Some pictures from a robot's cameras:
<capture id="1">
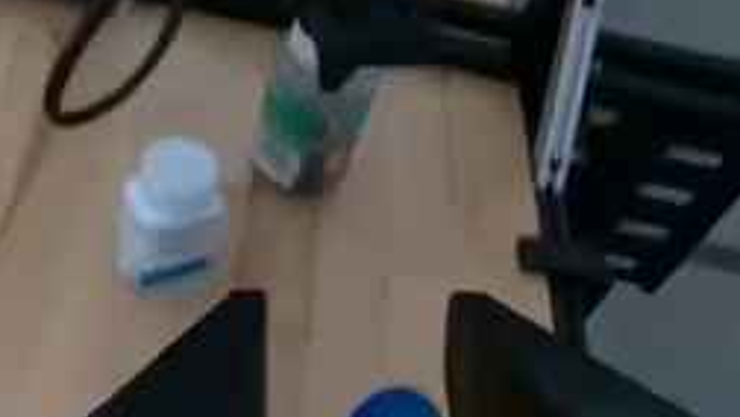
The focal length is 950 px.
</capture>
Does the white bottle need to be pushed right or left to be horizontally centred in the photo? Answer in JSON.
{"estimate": "right"}
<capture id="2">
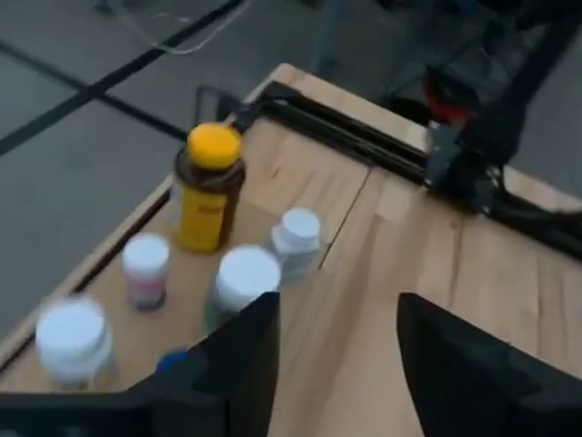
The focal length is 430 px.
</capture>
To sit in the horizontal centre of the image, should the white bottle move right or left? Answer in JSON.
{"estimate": "right"}
